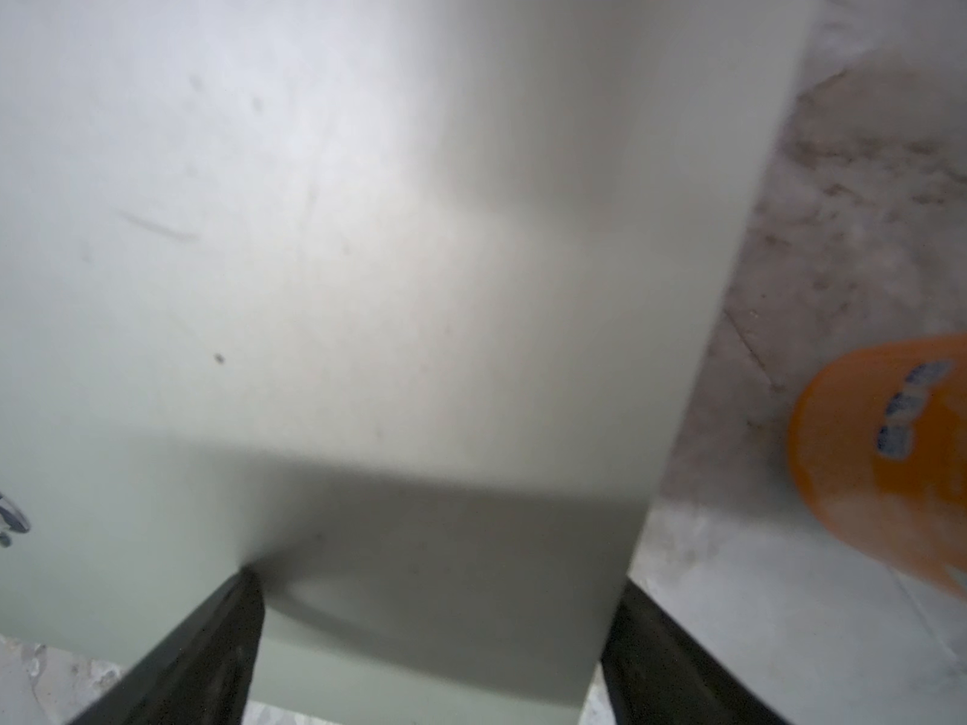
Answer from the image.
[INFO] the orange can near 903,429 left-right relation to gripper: right
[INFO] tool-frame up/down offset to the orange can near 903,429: 31 millimetres up
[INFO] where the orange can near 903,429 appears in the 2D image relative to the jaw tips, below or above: above
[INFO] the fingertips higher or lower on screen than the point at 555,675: higher
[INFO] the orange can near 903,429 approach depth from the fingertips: 18 millimetres
